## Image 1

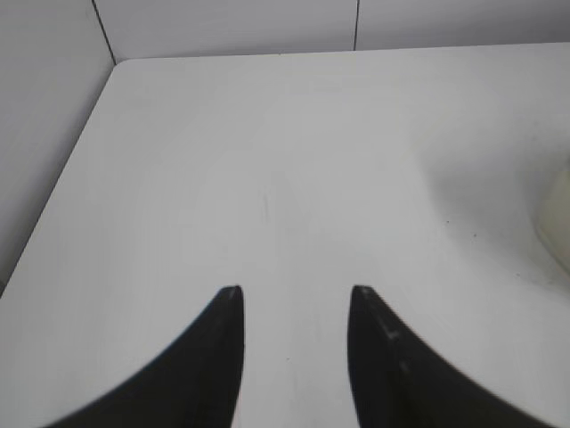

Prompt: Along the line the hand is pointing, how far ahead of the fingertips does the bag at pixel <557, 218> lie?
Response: Around 0.267 m to go.

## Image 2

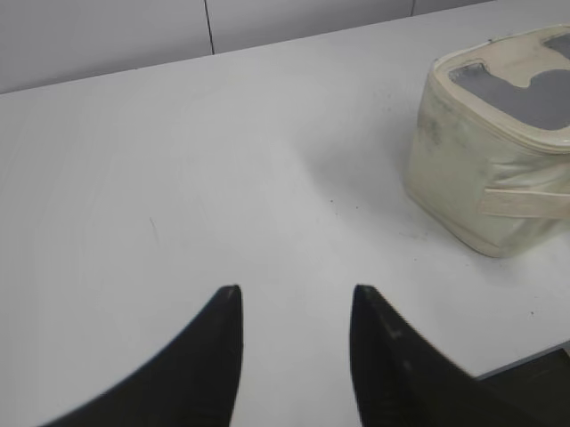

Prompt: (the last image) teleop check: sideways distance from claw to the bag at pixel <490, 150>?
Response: Looks like 0.157 m to the right.

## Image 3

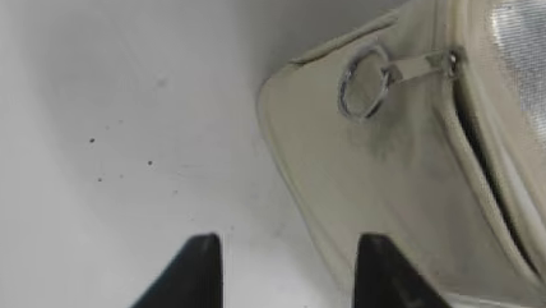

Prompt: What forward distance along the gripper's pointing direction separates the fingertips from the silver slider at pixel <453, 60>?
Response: 0.090 m ahead.

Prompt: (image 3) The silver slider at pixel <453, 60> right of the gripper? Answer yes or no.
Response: yes

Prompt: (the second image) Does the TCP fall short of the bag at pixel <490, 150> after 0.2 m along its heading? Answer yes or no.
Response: yes

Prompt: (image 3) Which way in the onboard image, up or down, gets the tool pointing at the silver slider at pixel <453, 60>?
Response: Up, toward the silver slider at pixel <453, 60>.

